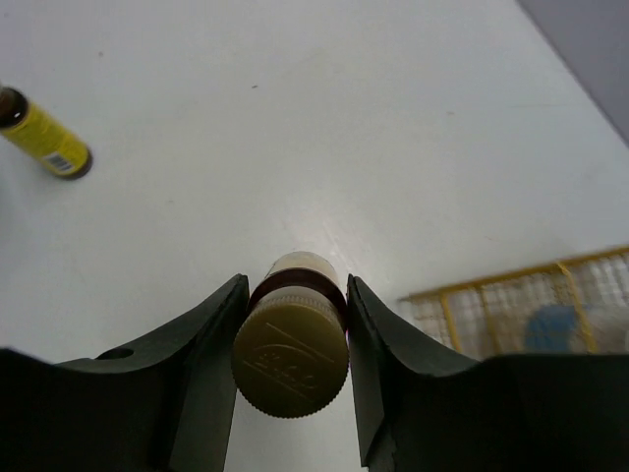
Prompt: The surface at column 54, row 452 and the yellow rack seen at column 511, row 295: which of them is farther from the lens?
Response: the yellow rack seen at column 511, row 295

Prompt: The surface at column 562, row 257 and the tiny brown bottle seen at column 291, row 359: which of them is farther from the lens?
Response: the surface at column 562, row 257

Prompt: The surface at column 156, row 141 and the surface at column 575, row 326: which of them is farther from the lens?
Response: the surface at column 156, row 141

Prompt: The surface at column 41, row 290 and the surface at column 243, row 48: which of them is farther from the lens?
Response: the surface at column 243, row 48

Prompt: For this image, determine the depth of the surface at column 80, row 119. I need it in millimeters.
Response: about 418 mm

